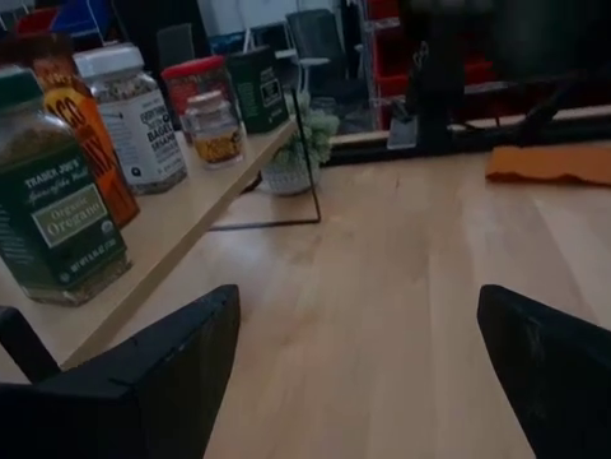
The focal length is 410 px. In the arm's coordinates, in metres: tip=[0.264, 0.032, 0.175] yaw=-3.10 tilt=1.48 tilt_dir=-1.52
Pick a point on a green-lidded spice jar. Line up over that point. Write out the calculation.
Green-lidded spice jar: at (12, 153)
Where the gripper would land: below the picture
Offset right in the picture ~ -0.136 m
Offset up in the picture ~ 0.078 m
Picture right, in the arm's axes = (cos(yaw), sin(yaw)) = (cos(-3.10), sin(-3.10)) = (-0.999, -0.042)
Picture up, in the arm's axes = (-sin(yaw), cos(yaw)) = (0.042, -0.999)
Move = offset right * picture right + offset up * picture up = -0.136 * (-0.999, -0.042) + 0.078 * (0.042, -0.999) = (0.139, -0.072) m
Target = tip + move = (0.264, 0.032) + (0.139, -0.072) = (0.403, -0.040) m
Distance to move = sqrt(0.139**2 + (-0.072)**2) = 0.157 m
Lined up already (within 0.02 m)? 0.157 >= 0.02, so no
